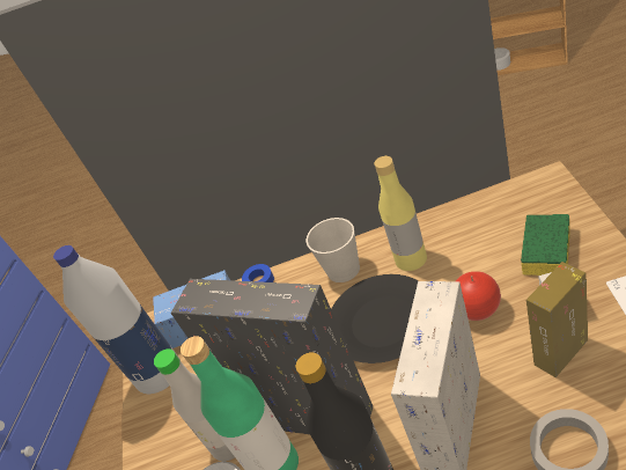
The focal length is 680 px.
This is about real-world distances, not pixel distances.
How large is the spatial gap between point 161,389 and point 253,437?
13.36 inches

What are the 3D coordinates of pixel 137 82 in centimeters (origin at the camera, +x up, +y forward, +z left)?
(30.7, 142.5, 35.3)

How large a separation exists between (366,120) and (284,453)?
0.85 m

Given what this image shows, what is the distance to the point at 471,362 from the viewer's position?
96.6cm

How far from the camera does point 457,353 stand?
878mm

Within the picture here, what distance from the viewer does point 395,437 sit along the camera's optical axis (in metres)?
1.00

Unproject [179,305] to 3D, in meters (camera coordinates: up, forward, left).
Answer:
(-0.092, 0.914, 0.173)

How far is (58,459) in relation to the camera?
2054 mm

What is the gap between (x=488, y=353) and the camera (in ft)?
3.47

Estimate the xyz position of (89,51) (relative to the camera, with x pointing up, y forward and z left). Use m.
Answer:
(0.353, 1.369, 0.428)

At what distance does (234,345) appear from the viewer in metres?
0.92

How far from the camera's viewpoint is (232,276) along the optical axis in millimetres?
1802

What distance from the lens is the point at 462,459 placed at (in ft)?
2.97

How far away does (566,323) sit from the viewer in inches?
36.96

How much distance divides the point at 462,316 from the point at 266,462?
1.119 ft
